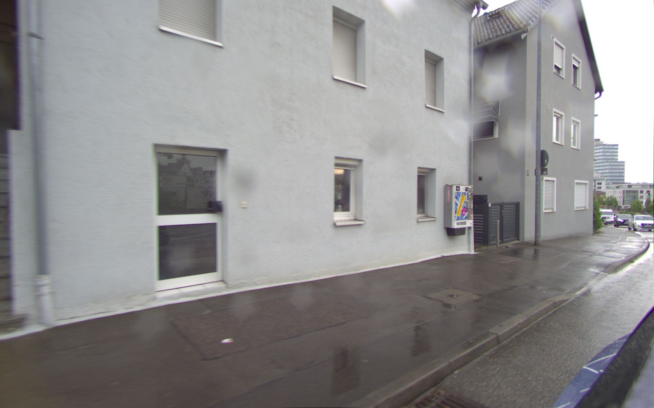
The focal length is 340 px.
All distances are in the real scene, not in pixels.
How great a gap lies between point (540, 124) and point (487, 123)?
2.17 metres

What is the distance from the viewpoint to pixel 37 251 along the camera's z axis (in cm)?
348

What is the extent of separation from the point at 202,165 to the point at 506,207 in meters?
11.5

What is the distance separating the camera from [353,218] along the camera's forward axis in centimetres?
664

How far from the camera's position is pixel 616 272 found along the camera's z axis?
766 centimetres

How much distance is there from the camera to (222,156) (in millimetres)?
4972

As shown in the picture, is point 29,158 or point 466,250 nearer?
point 29,158

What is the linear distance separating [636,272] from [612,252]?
277 cm

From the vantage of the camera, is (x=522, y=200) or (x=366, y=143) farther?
(x=522, y=200)

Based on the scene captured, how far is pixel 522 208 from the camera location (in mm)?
12046

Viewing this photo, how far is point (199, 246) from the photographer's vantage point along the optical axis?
15.5 ft

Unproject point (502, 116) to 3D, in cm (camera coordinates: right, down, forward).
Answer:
(671, -302, 1260)

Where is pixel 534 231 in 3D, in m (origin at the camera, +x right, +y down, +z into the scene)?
(7.79, 1.10, 12.42)

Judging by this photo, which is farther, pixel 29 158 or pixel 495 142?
pixel 495 142

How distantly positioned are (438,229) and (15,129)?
303 inches

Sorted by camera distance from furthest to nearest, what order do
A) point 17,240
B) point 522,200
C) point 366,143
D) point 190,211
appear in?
point 522,200
point 366,143
point 190,211
point 17,240

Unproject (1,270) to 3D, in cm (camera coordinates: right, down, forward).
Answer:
(-343, 73, 361)

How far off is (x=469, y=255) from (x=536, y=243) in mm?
4229

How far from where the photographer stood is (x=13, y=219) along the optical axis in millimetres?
3363

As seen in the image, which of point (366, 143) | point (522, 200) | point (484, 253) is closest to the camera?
point (366, 143)

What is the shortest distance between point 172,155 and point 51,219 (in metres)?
1.51

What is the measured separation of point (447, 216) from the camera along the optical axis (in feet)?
27.2

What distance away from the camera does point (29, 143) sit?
3.46m
